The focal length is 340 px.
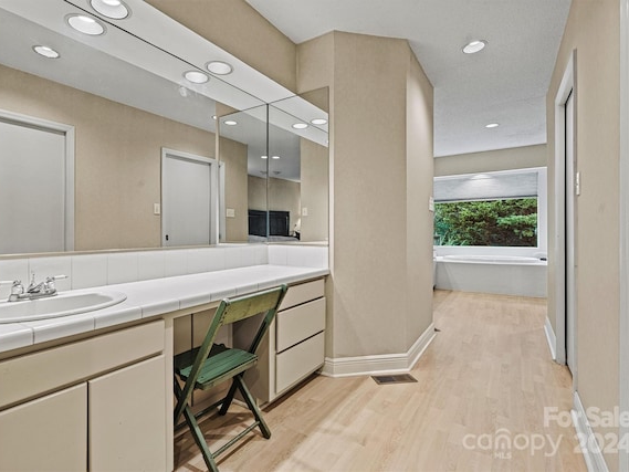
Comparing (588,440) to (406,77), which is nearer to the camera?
(588,440)

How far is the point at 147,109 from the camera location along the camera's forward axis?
201 cm

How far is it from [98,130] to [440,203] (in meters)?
6.44

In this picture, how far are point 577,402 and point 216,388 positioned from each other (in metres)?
2.06

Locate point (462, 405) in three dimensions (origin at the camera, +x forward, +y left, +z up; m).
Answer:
(2.15, -0.91, -1.04)

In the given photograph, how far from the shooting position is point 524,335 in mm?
3542

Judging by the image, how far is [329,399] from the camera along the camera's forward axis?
7.24 ft

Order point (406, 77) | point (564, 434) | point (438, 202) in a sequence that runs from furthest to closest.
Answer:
point (438, 202) → point (406, 77) → point (564, 434)

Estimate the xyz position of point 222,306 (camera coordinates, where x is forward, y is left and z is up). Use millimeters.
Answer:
(1363, 369, -283)

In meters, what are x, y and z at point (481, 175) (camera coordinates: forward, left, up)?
(6.38, -3.05, 1.11)

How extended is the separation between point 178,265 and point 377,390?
5.13 feet

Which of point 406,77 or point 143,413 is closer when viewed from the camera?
point 143,413

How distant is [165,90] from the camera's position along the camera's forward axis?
2110mm

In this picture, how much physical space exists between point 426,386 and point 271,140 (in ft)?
7.47

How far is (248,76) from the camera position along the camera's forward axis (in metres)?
2.43

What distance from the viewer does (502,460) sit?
1.65 m

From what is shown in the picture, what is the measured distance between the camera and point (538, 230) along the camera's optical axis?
617 centimetres

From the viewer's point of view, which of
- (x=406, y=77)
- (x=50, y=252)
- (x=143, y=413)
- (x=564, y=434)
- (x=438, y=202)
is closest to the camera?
(x=143, y=413)

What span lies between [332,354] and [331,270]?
2.07 ft

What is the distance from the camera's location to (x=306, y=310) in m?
2.33

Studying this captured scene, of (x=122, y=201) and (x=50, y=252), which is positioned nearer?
(x=50, y=252)

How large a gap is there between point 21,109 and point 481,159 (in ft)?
21.3

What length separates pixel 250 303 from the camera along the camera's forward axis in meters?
1.50
